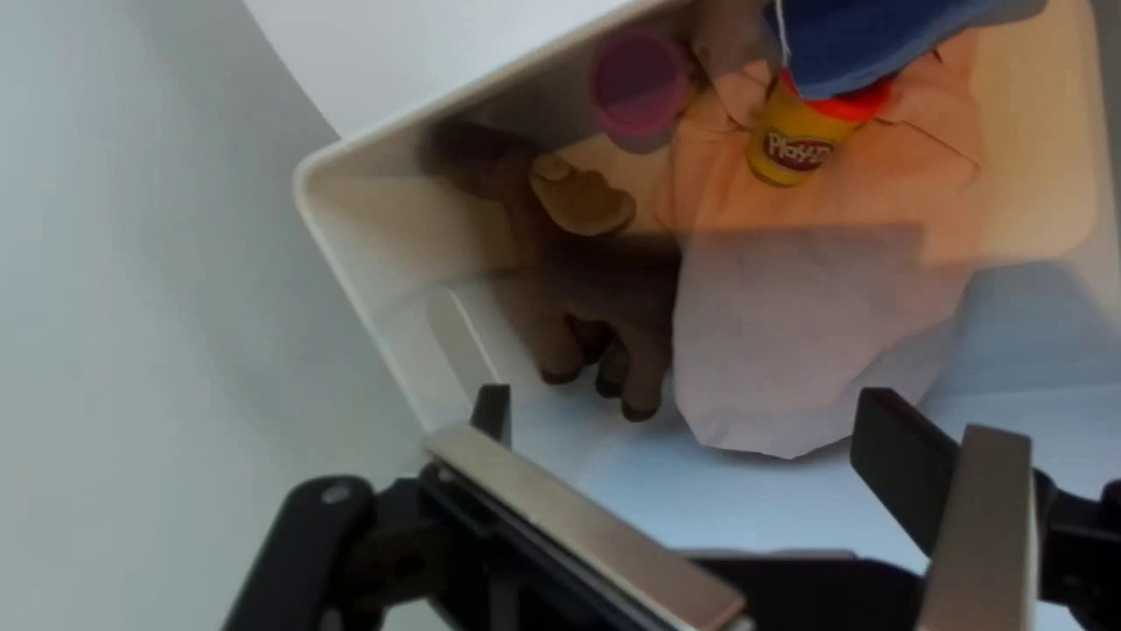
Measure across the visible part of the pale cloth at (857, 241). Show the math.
Actual size ≈ 17.1 cm
Edges: (656, 213), (979, 259)
Apparent size = √((979 − 656)² + (259 − 213)²) = 326 px
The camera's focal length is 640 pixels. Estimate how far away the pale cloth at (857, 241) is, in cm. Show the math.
Distance from the camera = focal length × actual size ÷ apparent size = 640 × 17.1 ÷ 326 = 33.6 cm
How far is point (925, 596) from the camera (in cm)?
7.9
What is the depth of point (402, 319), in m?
0.365
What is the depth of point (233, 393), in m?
0.621
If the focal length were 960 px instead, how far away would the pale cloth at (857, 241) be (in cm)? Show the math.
Distance from the camera = focal length × actual size ÷ apparent size = 960 × 17.1 ÷ 326 = 50.4 cm
